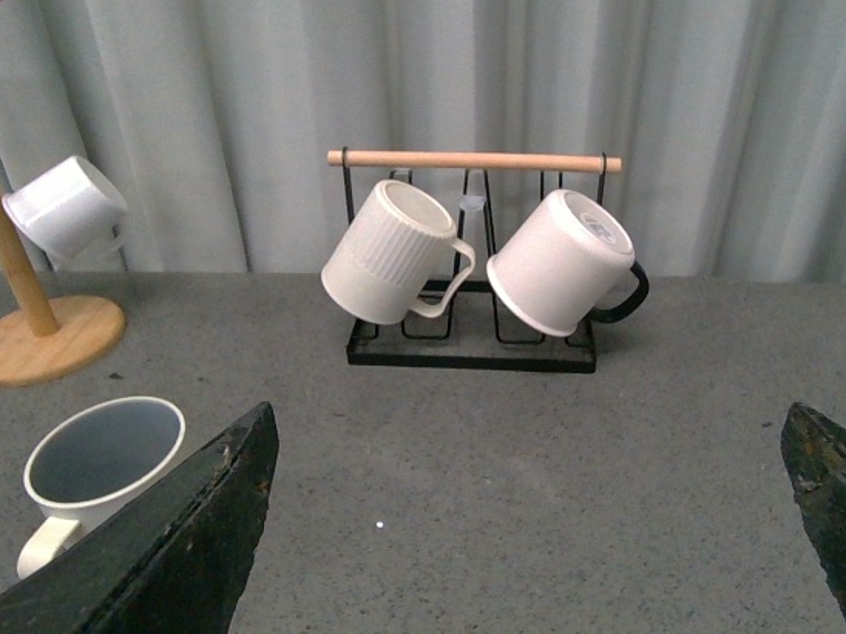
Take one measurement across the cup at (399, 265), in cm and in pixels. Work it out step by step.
Physical size: about 11.3 cm
Edges: (366, 319), (438, 204)
Apparent size = sqrt((438 - 366)^2 + (319 - 204)^2) = 136 px
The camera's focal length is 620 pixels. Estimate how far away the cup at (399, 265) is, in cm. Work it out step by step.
Distance = focal length * physical size / apparent size = 620 * 11.3 / 136 = 51.5 cm
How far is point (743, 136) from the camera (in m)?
0.65
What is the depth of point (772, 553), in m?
0.39
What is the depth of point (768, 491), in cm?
43.6
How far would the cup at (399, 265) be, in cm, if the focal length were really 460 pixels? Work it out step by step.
Distance = focal length * physical size / apparent size = 460 * 11.3 / 136 = 38.2 cm
